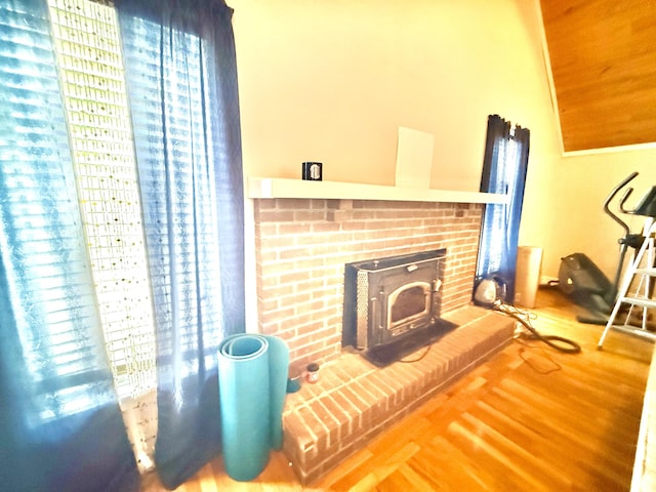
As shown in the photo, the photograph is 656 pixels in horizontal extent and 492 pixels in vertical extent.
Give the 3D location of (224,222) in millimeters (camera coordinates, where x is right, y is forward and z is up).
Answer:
(-456, 1123, 102)

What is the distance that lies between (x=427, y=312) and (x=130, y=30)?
2194 millimetres

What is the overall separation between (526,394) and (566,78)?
10.7ft

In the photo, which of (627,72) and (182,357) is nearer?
(182,357)

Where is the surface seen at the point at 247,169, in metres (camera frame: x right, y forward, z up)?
(-0.38, 1.21, 0.36)

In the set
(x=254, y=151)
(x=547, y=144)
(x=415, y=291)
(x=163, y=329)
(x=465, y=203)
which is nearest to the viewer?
(x=163, y=329)

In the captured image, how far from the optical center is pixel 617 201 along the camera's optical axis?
3.05 meters

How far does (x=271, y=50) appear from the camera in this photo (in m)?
1.18

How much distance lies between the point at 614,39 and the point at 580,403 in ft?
10.3

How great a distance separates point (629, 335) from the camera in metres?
2.26

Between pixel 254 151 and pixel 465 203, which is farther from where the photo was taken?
pixel 465 203

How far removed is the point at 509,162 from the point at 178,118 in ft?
9.55

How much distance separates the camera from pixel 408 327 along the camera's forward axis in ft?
5.98

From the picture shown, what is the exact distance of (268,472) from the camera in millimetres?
1136

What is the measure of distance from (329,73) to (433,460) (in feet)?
6.54

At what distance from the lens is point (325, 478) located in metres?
1.11

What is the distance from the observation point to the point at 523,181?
9.00 feet

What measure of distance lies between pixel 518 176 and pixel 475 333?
5.98 feet

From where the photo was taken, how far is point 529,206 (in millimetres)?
3197

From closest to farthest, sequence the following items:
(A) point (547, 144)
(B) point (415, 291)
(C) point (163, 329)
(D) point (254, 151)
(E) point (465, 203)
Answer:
(C) point (163, 329) < (D) point (254, 151) < (B) point (415, 291) < (E) point (465, 203) < (A) point (547, 144)

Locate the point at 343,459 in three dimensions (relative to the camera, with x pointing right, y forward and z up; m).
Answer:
(0.07, 1.19, -1.00)

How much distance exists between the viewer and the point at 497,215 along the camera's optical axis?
2576mm

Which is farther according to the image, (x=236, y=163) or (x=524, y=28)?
(x=524, y=28)
